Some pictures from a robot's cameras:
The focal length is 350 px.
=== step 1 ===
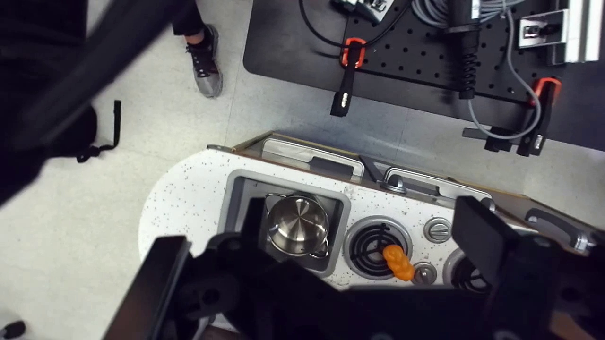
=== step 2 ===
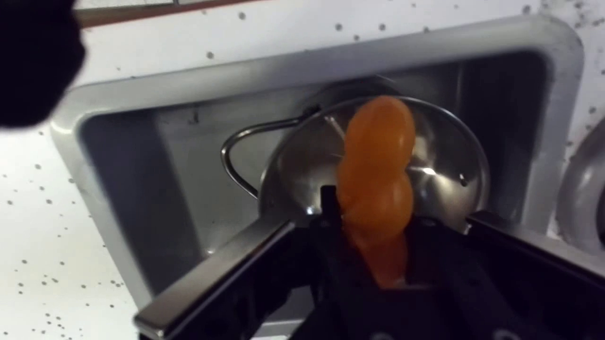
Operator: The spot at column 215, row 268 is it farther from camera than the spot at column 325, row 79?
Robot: No.
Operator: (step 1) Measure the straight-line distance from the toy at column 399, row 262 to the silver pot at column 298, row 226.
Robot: About 0.213m.
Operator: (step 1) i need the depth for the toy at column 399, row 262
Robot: About 0.657m.
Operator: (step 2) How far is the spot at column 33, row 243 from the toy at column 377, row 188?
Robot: About 0.265m.
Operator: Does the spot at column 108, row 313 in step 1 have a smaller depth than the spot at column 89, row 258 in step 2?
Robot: No.
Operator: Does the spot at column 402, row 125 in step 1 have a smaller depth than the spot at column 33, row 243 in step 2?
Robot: No.
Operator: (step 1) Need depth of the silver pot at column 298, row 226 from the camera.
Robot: About 0.731m.
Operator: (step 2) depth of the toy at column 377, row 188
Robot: About 0.117m.
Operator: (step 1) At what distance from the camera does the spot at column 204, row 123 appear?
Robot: About 1.320m.
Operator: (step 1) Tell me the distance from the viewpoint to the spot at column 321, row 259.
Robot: About 0.719m.
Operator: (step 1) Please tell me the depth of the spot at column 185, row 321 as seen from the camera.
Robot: About 0.109m.
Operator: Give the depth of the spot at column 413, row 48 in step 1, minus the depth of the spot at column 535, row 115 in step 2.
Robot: 0.325m.
